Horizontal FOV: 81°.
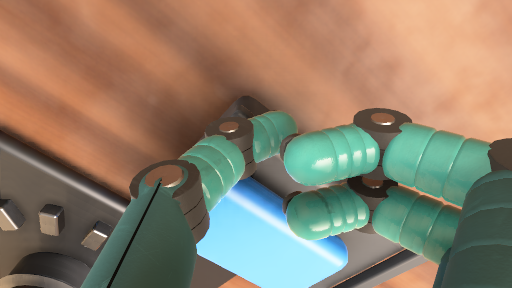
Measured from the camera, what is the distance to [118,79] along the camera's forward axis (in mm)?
163

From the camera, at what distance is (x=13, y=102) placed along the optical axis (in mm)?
173

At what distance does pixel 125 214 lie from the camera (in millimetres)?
75

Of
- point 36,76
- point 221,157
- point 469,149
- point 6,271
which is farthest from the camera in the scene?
point 6,271

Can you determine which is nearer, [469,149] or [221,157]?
[469,149]

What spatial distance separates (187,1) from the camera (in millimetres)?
139

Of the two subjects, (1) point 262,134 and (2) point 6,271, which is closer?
(1) point 262,134

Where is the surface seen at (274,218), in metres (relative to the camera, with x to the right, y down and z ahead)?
(0.009, 0.035, 0.142)

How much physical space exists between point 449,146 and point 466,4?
10.1cm

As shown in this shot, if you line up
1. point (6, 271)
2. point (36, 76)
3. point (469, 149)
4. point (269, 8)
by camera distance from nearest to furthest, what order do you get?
1. point (469, 149)
2. point (269, 8)
3. point (36, 76)
4. point (6, 271)

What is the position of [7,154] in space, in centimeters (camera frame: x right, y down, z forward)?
(-15.0, 0.6, 18.0)

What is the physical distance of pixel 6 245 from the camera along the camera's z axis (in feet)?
0.758

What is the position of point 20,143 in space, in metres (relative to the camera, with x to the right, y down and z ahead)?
(-0.145, 0.000, 0.184)

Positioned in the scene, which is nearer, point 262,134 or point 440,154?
point 440,154

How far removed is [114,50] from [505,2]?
0.186m

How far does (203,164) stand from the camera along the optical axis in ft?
0.303

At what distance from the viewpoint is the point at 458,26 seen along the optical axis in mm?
140

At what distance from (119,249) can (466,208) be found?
0.241 ft

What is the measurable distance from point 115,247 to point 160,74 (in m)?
0.114

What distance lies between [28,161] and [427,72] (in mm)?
234

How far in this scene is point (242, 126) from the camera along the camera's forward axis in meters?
0.111

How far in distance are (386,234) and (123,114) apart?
0.495ft

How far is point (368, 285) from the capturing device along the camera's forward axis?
0.632 ft
